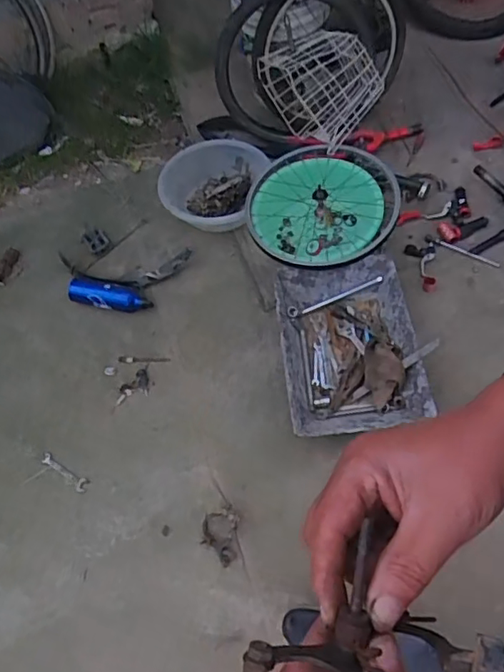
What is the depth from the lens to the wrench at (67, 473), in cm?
133.8
